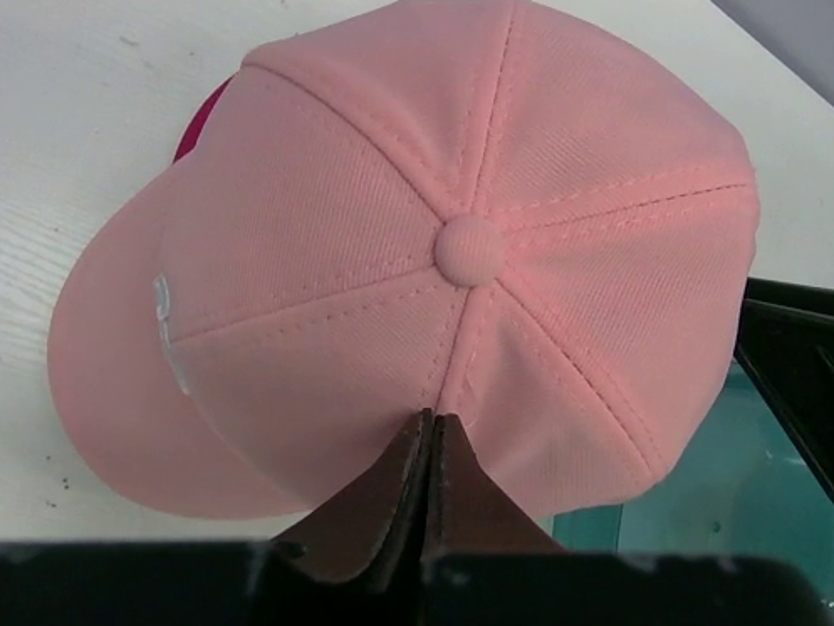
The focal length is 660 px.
To come in line with the stationary gripper, must the translucent teal oval tray at pixel (739, 492) move to the left? Answer yes or no. yes
Looking at this image, is the translucent teal oval tray at pixel (739, 492) placed to the right or the left of the pink hat at pixel (462, 207)? right
The translucent teal oval tray at pixel (739, 492) stays put while the pink hat at pixel (462, 207) is moved to it. Is that move closer to the camera or farther from the camera? farther
Down or up in the picture: which way must the pink hat at pixel (462, 207) go to end up at the translucent teal oval tray at pixel (739, 492)? down
